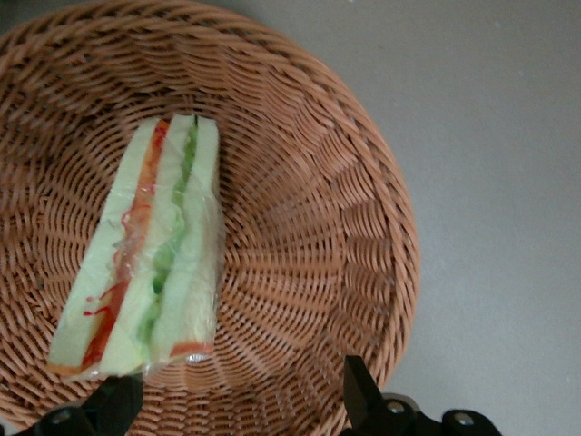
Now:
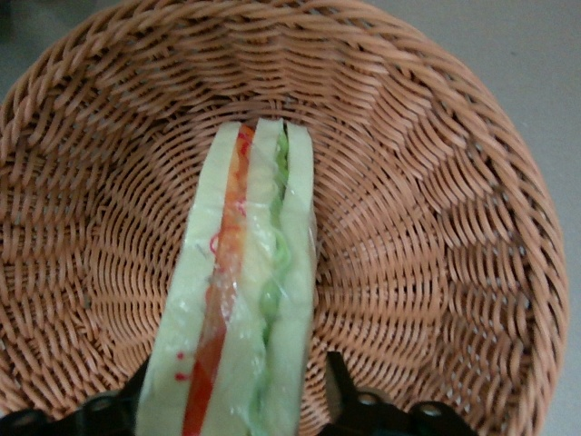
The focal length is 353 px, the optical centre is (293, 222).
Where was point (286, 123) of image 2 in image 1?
[197, 116]
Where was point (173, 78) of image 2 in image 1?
[94, 80]
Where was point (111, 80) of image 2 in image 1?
[36, 84]
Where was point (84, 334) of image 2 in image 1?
[40, 312]
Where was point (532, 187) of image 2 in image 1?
[383, 156]
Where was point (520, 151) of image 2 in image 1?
[371, 129]
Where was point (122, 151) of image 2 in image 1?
[56, 146]
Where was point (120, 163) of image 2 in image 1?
[56, 157]
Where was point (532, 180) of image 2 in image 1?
[382, 151]
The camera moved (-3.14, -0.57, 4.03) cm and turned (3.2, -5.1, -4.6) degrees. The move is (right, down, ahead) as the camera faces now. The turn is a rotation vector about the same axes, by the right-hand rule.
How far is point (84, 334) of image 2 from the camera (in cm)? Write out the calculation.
Same point in image 1: (40, 312)
Lens distortion: small
Without the rotation = (40, 312) rotated by (-3.2, 5.1, 4.6) degrees = (75, 309)
Disparity in y = 309 − 334 = -25 px
Pixels from centre = 309 − 222 = 87 px
Depth = (focal length × move down − pixels from centre × move ahead) ÷ disparity = (353 × (-0.57) − 87 × 4.03) ÷ (-25) = (-201.21 − 350.61) ÷ (-25) = -551.82 ÷ (-25) = 22.1 cm
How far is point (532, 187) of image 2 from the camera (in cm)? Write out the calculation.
Same point in image 1: (383, 156)
Lens distortion: small
Without the rotation = (383, 156) rotated by (-3.2, 5.1, 4.6) degrees = (421, 183)
Disparity in x = 421 − 532 = -111 px
Pixels from centre = 421 − 293 = 128 px
Depth = (focal length × move right − pixels from centre × move ahead) ÷ disparity = (353 × (-3.14) − 128 × 4.03) ÷ (-111) = (-1108.42 − 515.84) ÷ (-111) = -1624.26 ÷ (-111) = 14.6 cm
